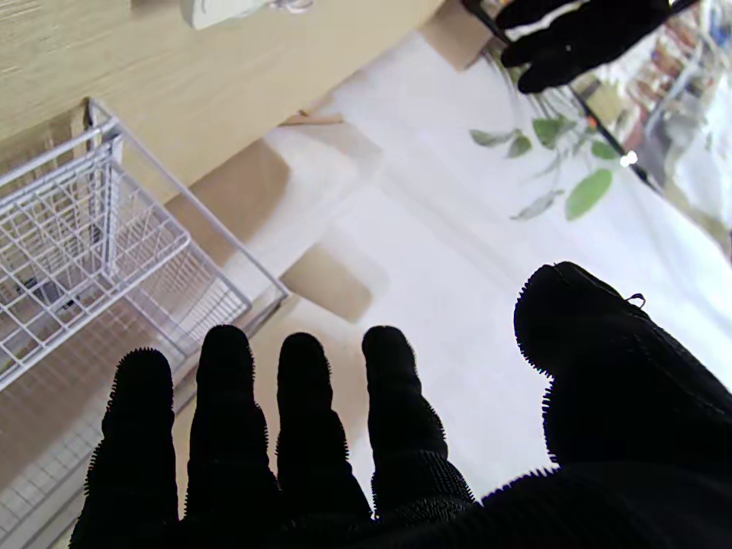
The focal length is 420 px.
<question>As seen in the photo, which lies farther from the camera: the point at 243,81 or the point at 492,445?</question>
<answer>point at 492,445</answer>
<question>As seen in the photo, which lies farther from the camera: the point at 436,242 or the point at 202,24?</question>
<answer>point at 436,242</answer>
<question>As seen in the photo, which lies farther from the camera: the point at 58,94 or the point at 274,181?</question>
<answer>point at 274,181</answer>
<question>Along the viewing direction, how far away is the point at 587,62? Report lengths in millimetres. Leave out the unit.</question>
<answer>297</answer>
